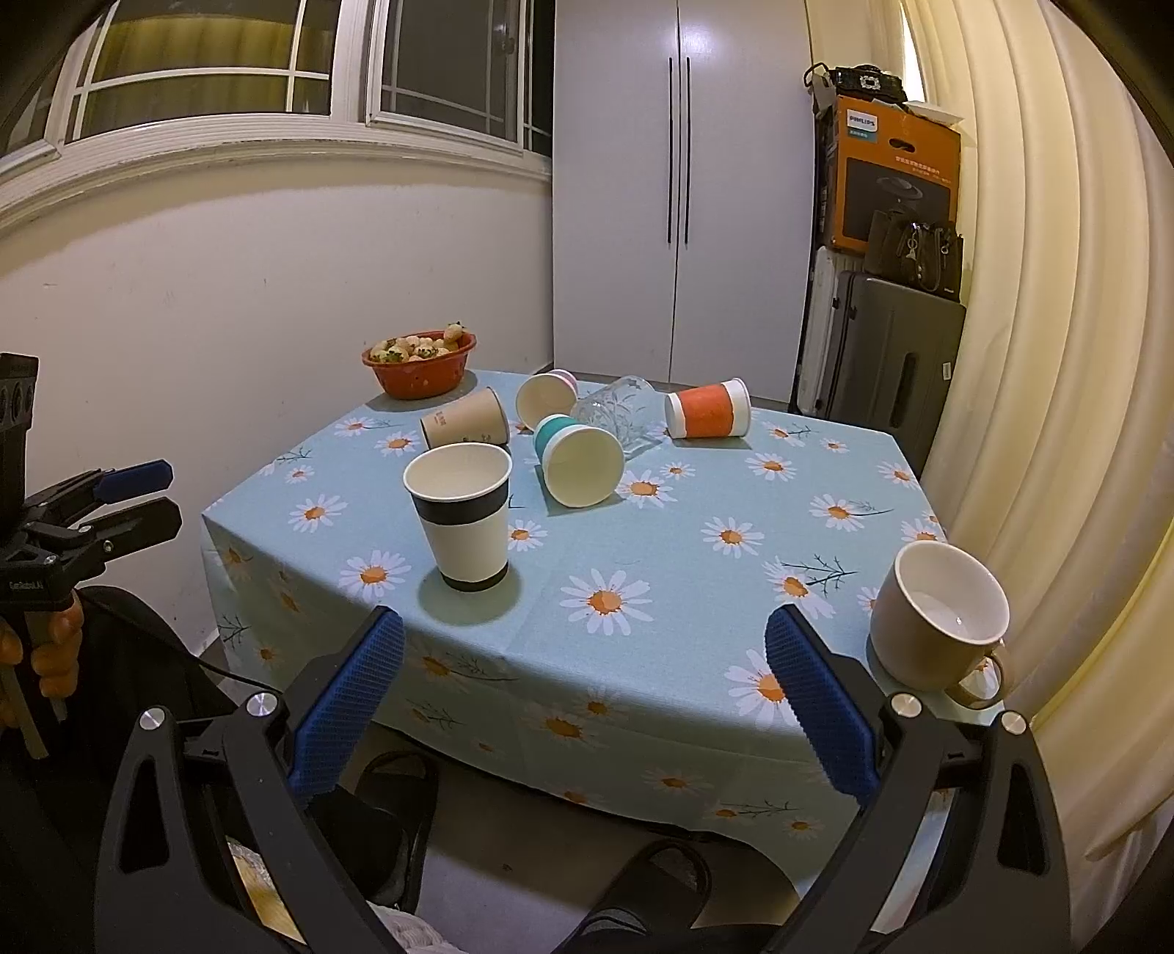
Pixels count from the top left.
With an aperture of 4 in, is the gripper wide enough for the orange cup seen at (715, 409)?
Yes.
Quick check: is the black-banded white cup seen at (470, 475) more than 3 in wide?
No.
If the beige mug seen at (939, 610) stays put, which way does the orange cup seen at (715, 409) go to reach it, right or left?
Right.
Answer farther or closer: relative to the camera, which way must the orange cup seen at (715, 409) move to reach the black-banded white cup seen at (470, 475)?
Closer.
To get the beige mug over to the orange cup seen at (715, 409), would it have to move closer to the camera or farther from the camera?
Farther.
